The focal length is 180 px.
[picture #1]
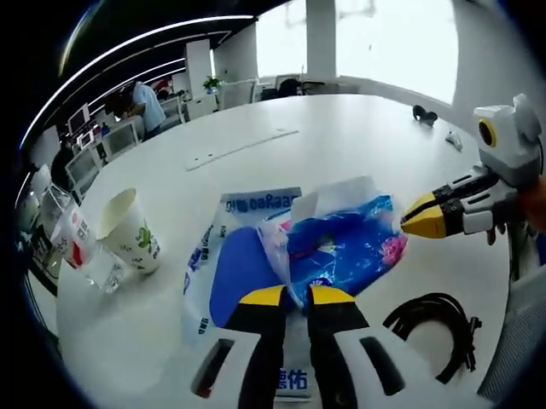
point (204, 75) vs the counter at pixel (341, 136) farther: point (204, 75)
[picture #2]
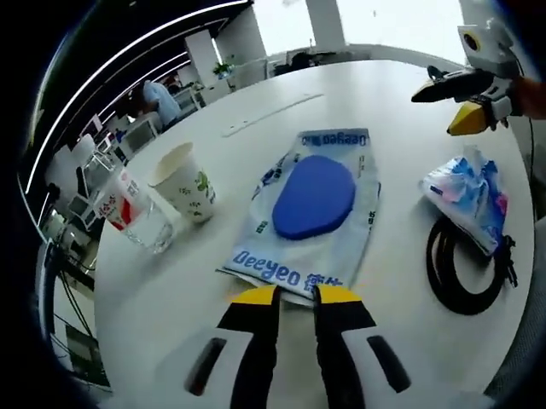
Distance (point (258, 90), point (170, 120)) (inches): 74.6
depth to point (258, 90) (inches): 24.5
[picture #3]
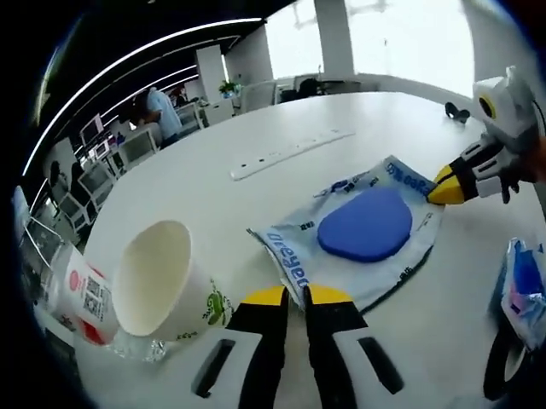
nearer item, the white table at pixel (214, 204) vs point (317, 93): white table at pixel (214, 204)
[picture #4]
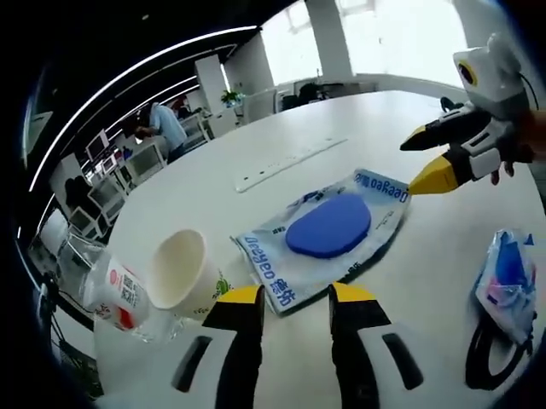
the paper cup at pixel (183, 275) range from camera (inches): 5.0
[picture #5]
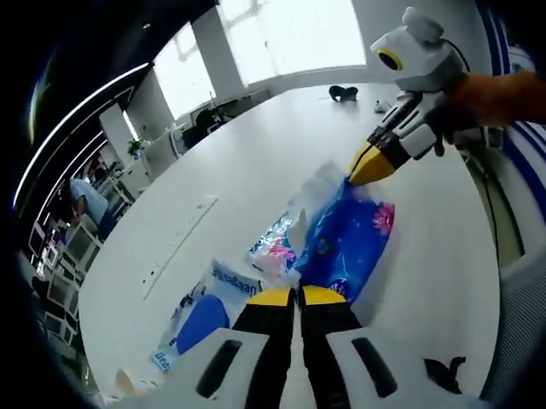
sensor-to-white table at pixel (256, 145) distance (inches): 22.6
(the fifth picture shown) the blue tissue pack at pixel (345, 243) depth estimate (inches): 6.0
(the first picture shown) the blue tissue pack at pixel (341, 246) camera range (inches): 6.2
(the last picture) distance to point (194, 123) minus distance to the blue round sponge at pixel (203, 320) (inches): 78.8
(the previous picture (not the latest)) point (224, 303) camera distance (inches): 3.3
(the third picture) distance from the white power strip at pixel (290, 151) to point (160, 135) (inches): 87.9
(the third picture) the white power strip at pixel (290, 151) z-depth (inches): 12.9
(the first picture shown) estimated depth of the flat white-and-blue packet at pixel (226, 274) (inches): 5.9
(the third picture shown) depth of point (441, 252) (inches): 5.1
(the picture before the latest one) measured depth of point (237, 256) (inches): 8.4
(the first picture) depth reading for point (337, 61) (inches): 74.6
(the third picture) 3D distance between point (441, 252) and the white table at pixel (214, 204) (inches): 11.3
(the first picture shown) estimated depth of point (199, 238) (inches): 7.7
